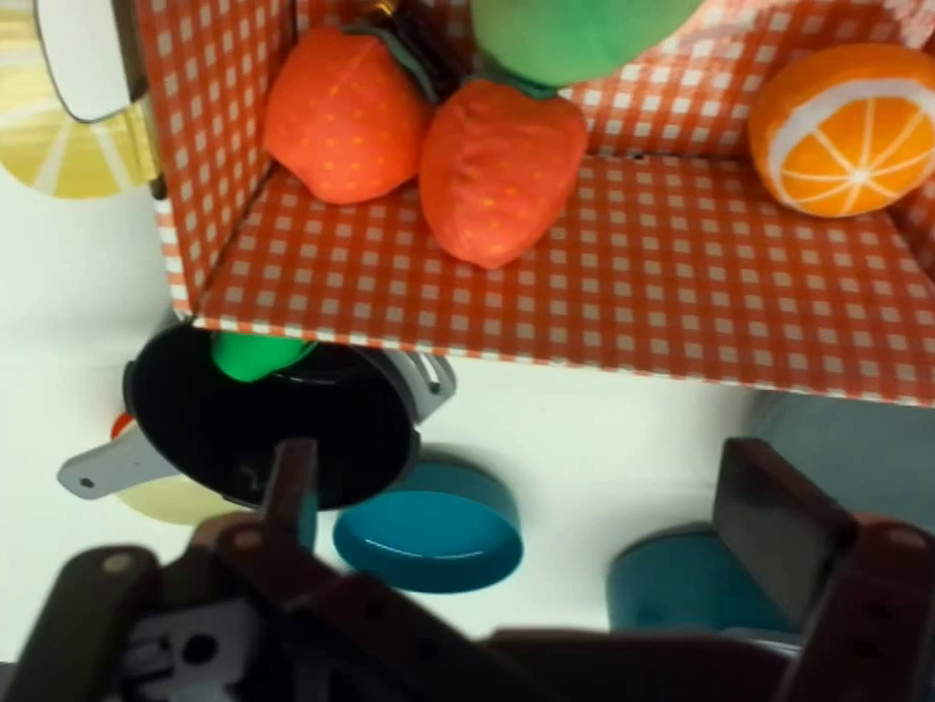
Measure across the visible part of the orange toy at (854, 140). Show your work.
True size ≈ 5.4 cm
Edges: (836, 46), (869, 212)
Apparent size = √((869 − 836)² + (212 − 46)²) = 169 px
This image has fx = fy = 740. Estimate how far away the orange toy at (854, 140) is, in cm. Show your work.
Distance = focal length × true size / apparent size = 740 × 5.4 / 169 = 23.6 cm
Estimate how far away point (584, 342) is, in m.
0.238
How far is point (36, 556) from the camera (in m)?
0.572
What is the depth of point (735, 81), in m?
0.263
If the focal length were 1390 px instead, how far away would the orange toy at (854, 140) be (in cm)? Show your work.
Distance = focal length × true size / apparent size = 1390 × 5.4 / 169 = 44.4 cm
